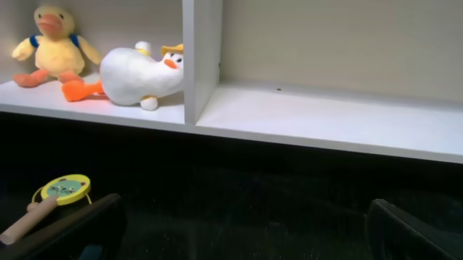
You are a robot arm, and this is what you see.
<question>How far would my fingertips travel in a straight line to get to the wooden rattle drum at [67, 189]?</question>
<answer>Roughly 296 mm.</answer>
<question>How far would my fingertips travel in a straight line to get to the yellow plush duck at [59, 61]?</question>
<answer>Roughly 419 mm.</answer>
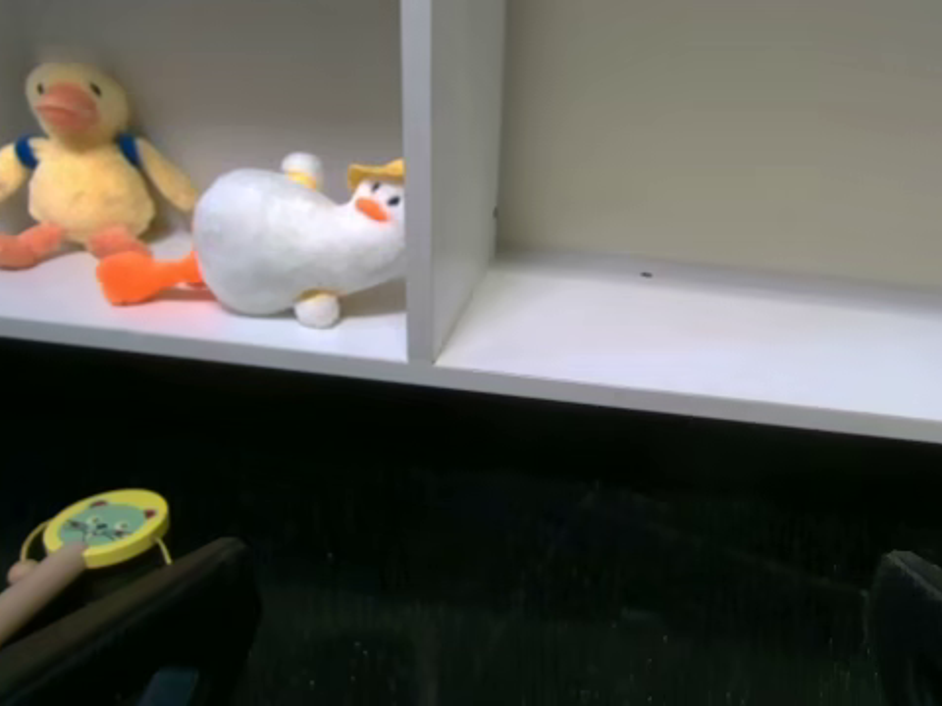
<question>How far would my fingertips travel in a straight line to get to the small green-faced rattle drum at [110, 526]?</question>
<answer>Roughly 297 mm.</answer>
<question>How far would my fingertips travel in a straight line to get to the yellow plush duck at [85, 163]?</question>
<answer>Roughly 430 mm.</answer>
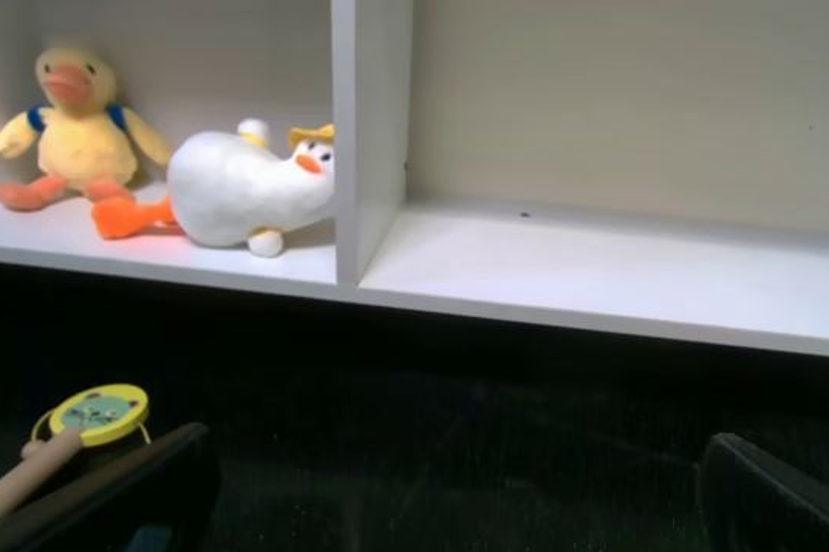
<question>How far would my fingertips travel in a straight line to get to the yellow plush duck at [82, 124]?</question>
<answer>Roughly 432 mm.</answer>
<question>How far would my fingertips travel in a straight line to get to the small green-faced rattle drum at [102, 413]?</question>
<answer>Roughly 297 mm.</answer>
